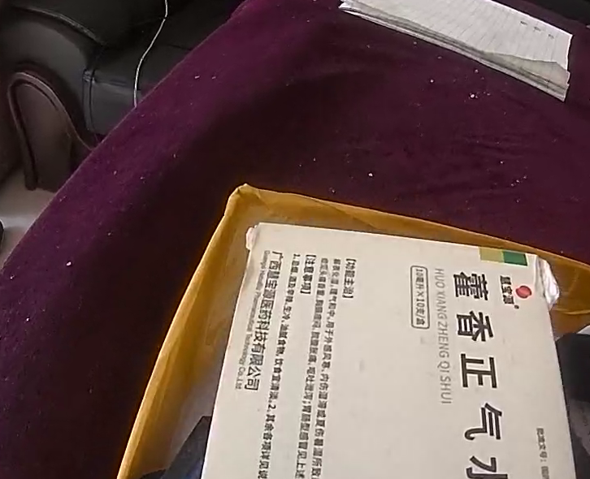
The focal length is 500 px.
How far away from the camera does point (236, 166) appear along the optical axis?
0.21 metres

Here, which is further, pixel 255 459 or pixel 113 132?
pixel 113 132

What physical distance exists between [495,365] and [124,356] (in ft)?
0.36

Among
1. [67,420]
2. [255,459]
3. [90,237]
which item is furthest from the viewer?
[90,237]

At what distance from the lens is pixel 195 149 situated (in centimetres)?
20.7

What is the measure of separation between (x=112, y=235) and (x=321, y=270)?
93 millimetres

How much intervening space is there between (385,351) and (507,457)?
0.107 feet

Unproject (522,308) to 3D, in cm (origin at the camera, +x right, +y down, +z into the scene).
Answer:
(5.2, 1.5, 10.4)

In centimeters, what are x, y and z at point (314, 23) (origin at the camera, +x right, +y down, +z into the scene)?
(0.9, -14.8, 32.1)

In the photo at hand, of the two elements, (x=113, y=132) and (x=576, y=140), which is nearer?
(x=113, y=132)

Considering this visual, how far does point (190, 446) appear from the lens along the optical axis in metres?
0.09

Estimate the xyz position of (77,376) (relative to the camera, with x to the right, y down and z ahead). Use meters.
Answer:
(-0.068, 0.039, 0.138)

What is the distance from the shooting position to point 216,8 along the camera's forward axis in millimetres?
1152

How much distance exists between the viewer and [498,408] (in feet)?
0.29

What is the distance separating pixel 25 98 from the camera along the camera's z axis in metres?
1.03

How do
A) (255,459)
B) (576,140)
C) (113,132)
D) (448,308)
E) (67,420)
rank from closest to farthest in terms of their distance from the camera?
(255,459)
(448,308)
(67,420)
(113,132)
(576,140)

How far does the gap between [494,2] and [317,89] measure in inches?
12.20

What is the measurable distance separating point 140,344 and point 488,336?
105 mm

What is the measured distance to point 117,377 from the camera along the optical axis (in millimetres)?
142

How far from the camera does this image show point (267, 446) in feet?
0.28

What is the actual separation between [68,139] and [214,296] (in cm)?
112.7

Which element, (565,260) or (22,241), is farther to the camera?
(22,241)

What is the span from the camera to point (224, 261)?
13.5 cm
